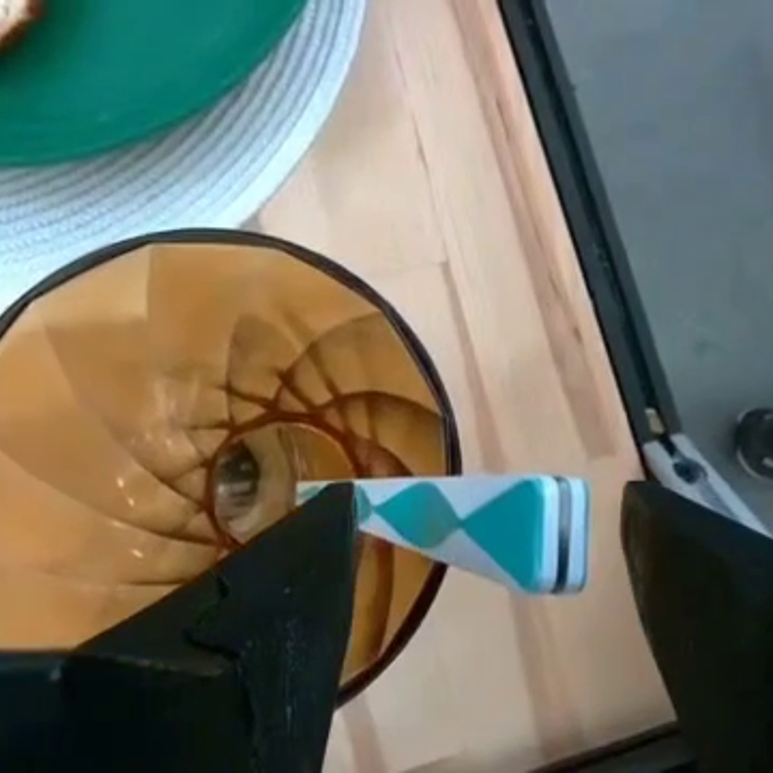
<question>Which way and how far, on each of its three axes, should the hand travel to reach the green plate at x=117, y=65?</question>
<answer>0.138 metres to the left; 0.085 metres up; 0.214 metres forward.</answer>
